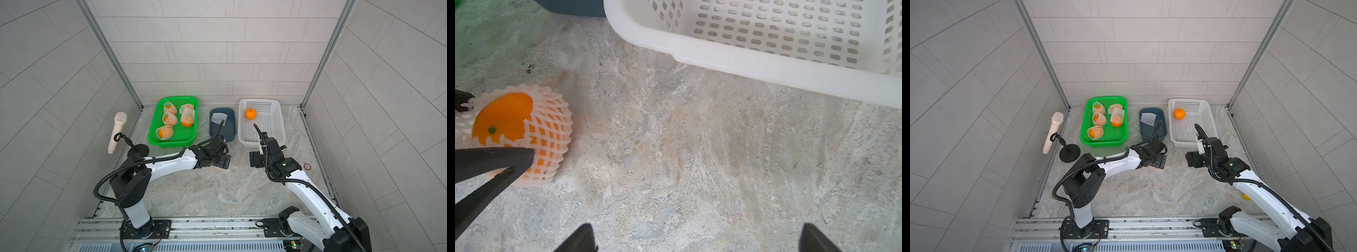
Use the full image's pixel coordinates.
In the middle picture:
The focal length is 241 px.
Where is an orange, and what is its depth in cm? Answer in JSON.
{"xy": [503, 115], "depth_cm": 22.1}
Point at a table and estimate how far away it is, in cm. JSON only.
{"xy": [695, 147], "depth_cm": 24.6}
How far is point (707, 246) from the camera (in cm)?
22.3
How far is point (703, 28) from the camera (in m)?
0.270
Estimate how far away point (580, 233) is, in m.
0.086
